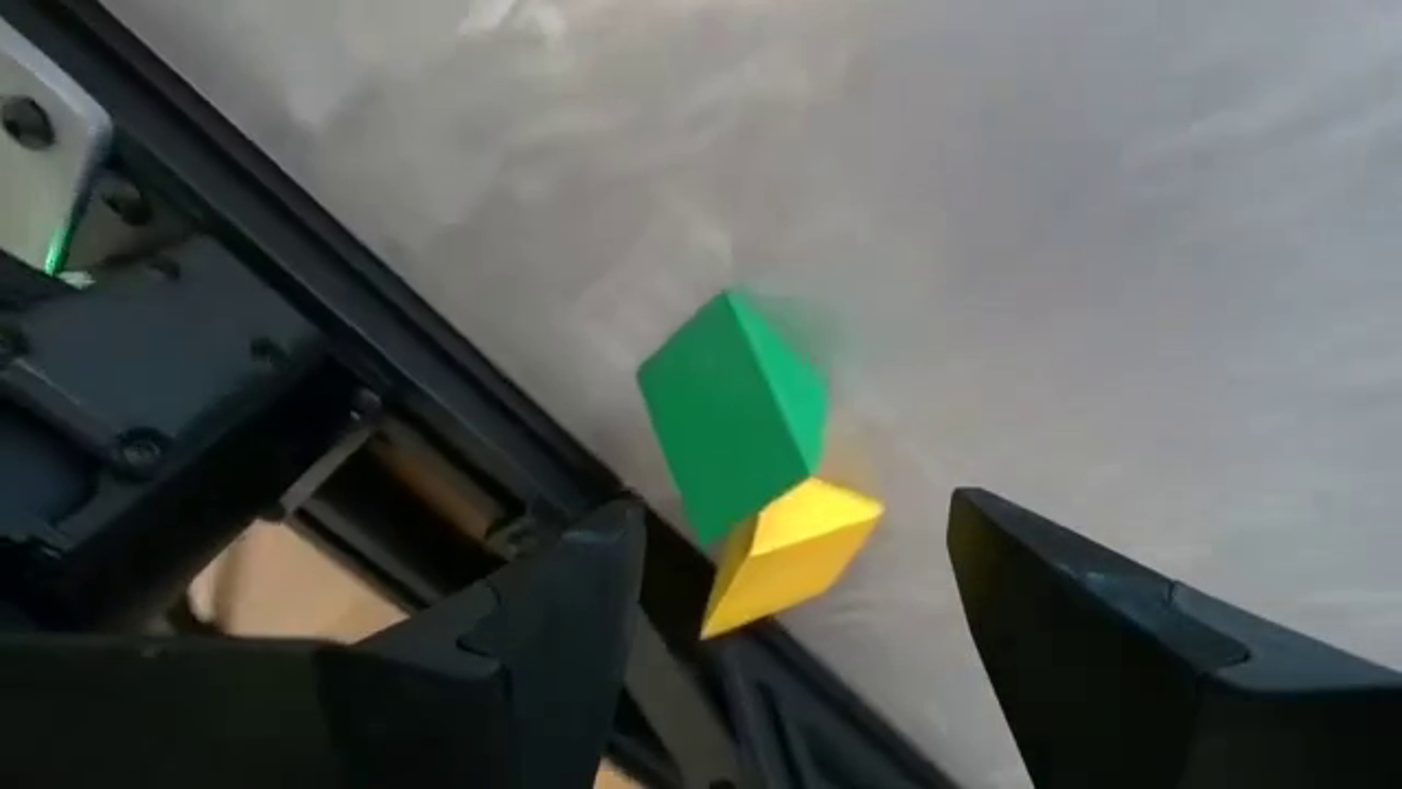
**Question:** How much jaw opening does the green block at pixel (734, 413) require?
1. 5 centimeters 2. 3 centimeters 3. 2 centimeters
**Answer:** 2.

**Question:** Give the depth of the yellow block at pixel (789, 551) relative to the camera.
1. 23 centimeters 2. 35 centimeters 3. 15 centimeters 4. 55 centimeters
**Answer:** 3.

**Question:** Can you tell how far the green block at pixel (734, 413) is from the camera?
1. 73 centimeters 2. 24 centimeters 3. 14 centimeters 4. 42 centimeters
**Answer:** 3.

